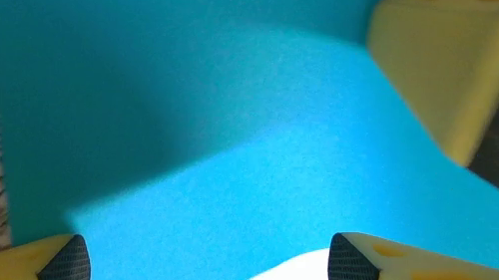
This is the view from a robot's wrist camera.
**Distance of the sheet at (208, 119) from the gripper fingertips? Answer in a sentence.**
The gap between the jaw tips and the sheet at (208, 119) is about 35 mm.

